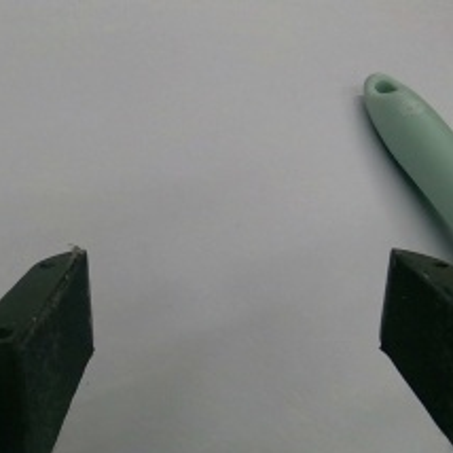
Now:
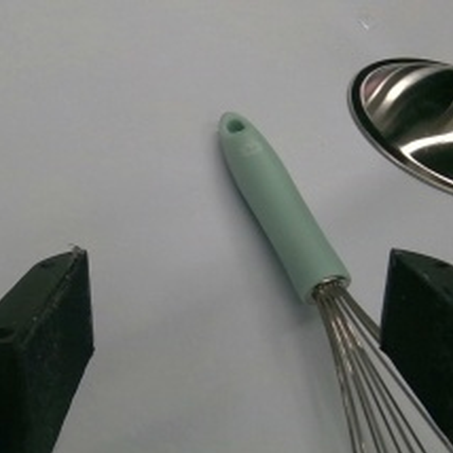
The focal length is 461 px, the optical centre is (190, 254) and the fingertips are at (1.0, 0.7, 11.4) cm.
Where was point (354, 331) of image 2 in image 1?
out of view
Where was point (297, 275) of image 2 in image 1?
out of view
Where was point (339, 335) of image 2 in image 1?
out of view
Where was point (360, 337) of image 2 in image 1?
out of view
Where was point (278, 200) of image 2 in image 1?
[448, 162]
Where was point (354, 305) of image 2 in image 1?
out of view
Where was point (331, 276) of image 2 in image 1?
out of view
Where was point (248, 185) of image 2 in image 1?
[405, 148]
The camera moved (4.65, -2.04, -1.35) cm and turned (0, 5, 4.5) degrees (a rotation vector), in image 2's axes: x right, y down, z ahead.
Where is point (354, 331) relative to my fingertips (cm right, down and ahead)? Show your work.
Same point in image 1: out of view, so can't triangulate
Depth by eye ≈ 18.8 cm
Right of the camera = (x − centre x) × depth ÷ focal length = (354 − 190) × 18.8 ÷ 461 = 6.7 cm
Down from the camera = (y − centre y) × depth ÷ focal length = (331 − 254) × 18.8 ÷ 461 = 3.1 cm
From the fingertips = (right, down, depth) − fingertips = (6.7, 3.1, 18.8) − (1.0, 0.7, 11.4) = (5.7, 2.4, 7.4) cm
Between the fingers? no
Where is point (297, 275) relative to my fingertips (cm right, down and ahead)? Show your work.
Same point in image 1: out of view, so can't triangulate
Depth by eye ≈ 19.1 cm
Right of the camera = (x − centre x) × depth ÷ focal length = (297 − 190) × 19.1 ÷ 461 = 4.4 cm
Down from the camera = (y − centre y) × depth ÷ focal length = (275 − 254) × 19.1 ÷ 461 = 0.9 cm
From the fingertips = (right, down, depth) − fingertips = (4.4, 0.9, 19.1) − (1.0, 0.7, 11.4) = (3.4, 0.2, 7.7) cm
Between the fingers? no
